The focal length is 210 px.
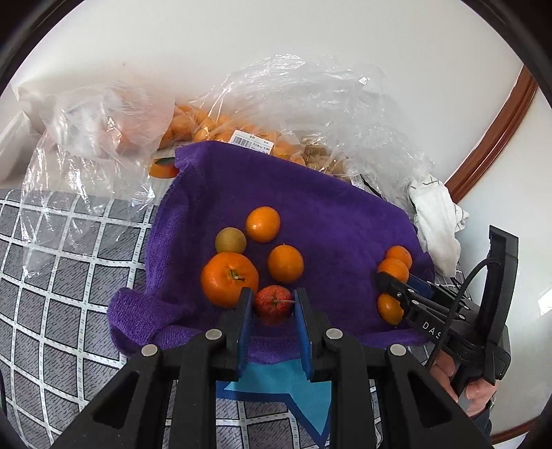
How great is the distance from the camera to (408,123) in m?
0.345

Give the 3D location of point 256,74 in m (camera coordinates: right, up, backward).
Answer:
(-0.023, 0.232, -0.230)

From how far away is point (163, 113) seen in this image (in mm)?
195

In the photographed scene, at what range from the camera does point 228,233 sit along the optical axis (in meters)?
0.168

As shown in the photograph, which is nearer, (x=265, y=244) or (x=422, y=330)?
(x=422, y=330)

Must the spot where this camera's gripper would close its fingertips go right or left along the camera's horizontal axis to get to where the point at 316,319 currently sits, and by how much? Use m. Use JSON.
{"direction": "right", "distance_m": 0.019}

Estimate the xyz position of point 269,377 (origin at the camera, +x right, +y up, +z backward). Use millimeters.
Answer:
(-2, -107, -140)

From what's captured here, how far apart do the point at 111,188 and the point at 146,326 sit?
0.141 meters

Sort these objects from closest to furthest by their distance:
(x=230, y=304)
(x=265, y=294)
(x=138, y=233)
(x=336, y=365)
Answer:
(x=336, y=365) → (x=265, y=294) → (x=230, y=304) → (x=138, y=233)

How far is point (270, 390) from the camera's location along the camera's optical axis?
5.28 inches

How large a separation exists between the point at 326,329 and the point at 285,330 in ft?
0.294

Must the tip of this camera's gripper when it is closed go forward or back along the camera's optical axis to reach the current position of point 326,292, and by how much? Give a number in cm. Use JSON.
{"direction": "forward", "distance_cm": 6.9}

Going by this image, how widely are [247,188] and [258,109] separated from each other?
0.445 feet

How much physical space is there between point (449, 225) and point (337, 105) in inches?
11.80

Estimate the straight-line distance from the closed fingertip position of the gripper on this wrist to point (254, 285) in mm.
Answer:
20

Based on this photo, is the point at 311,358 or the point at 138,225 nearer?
the point at 311,358

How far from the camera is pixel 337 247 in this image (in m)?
0.241

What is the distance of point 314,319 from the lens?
0.088 m

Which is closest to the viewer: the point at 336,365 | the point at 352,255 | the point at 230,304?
the point at 336,365

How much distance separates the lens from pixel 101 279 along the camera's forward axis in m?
0.127

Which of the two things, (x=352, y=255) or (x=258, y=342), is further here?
(x=352, y=255)

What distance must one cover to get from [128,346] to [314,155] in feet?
1.082

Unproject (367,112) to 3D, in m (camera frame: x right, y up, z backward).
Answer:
(0.168, 0.226, -0.300)

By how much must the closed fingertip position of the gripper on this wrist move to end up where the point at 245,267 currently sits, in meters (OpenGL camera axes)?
(-0.019, 0.015, -0.014)

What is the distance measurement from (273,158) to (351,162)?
14.1 centimetres

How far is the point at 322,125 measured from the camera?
1.006 feet

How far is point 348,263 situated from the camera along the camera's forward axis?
234mm
